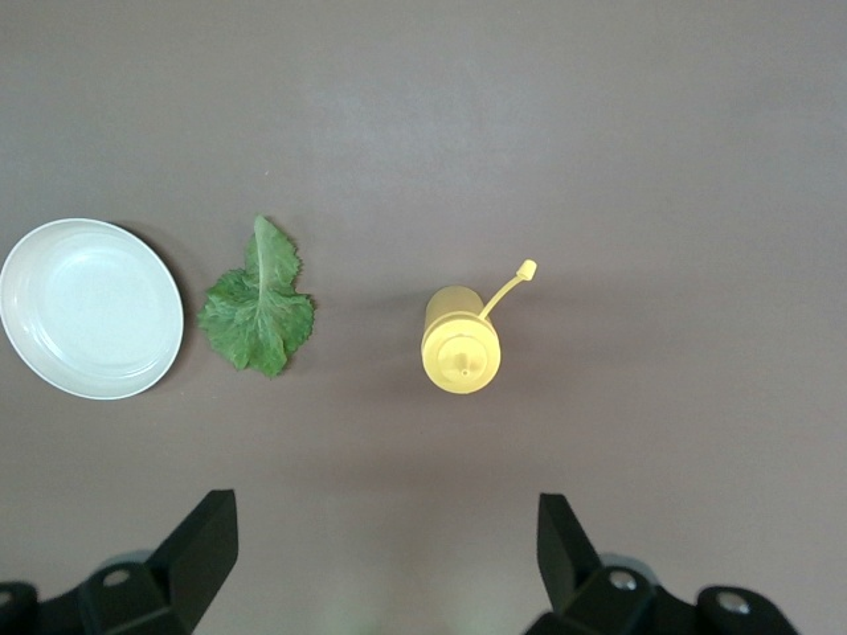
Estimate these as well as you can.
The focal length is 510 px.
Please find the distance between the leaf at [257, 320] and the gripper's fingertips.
42.7 centimetres.
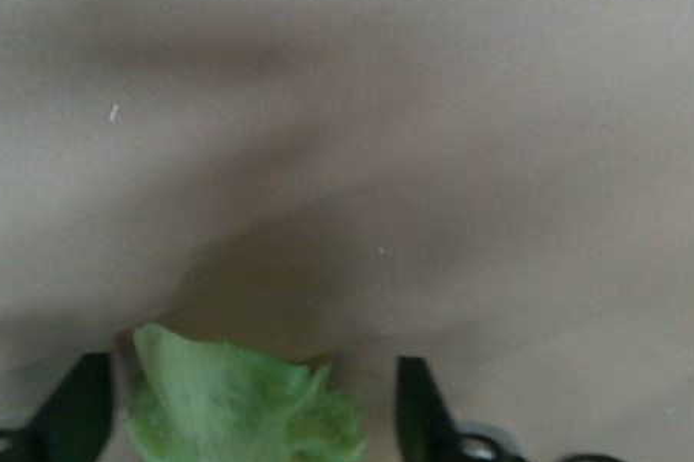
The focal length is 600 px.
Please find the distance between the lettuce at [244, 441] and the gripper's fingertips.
2.5 centimetres.
